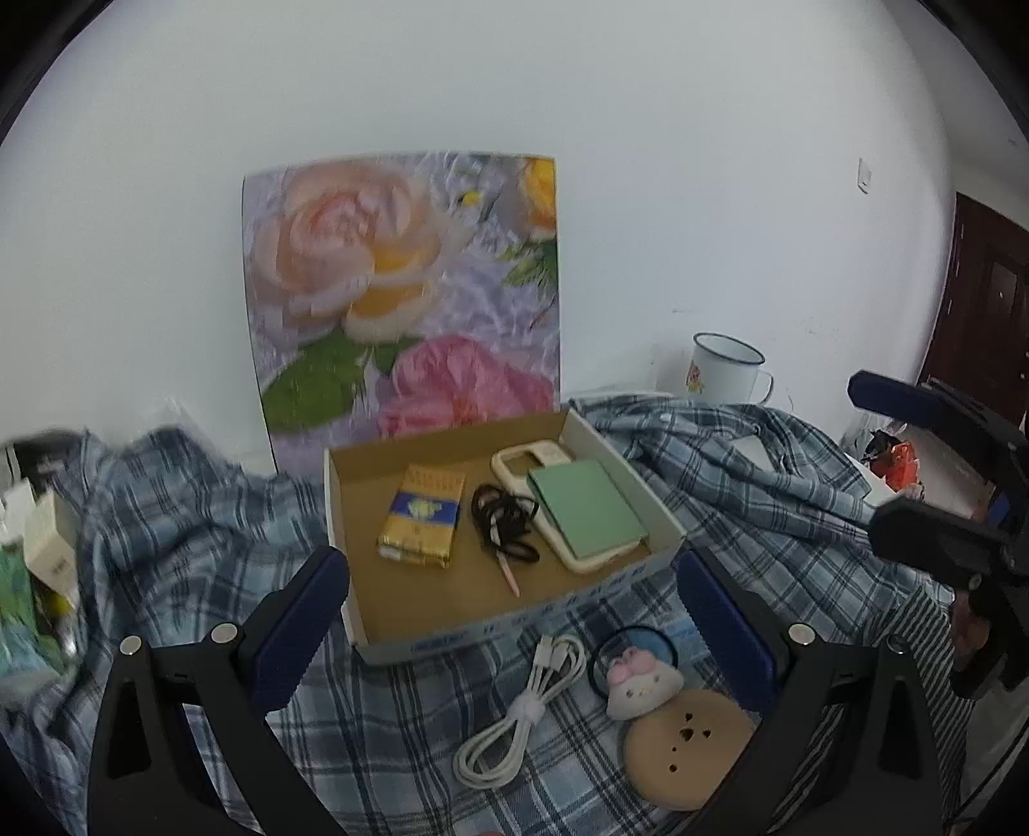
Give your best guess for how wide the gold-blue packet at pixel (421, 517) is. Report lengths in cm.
5.3 cm, roughly.
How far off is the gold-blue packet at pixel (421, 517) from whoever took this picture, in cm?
The camera is 28.5 cm from the gold-blue packet at pixel (421, 517).
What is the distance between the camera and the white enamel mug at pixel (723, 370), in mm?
About 439 mm from the camera.
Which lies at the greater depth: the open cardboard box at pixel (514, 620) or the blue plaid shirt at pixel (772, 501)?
The blue plaid shirt, I'd say.
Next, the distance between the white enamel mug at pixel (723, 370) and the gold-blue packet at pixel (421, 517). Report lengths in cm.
About 39.0 cm, straight-line.
